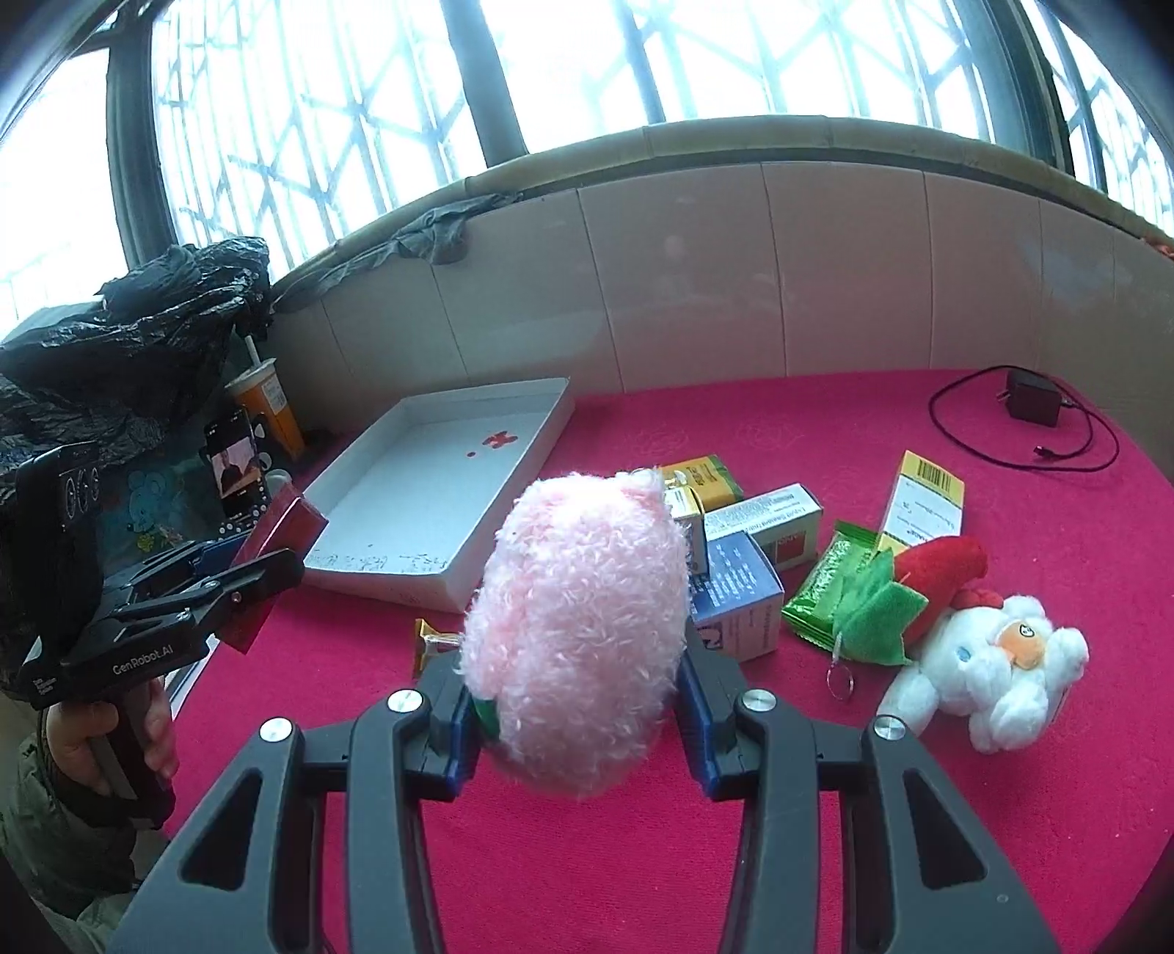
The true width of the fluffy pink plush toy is 0.043 m.
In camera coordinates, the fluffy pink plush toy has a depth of 0.075 m.
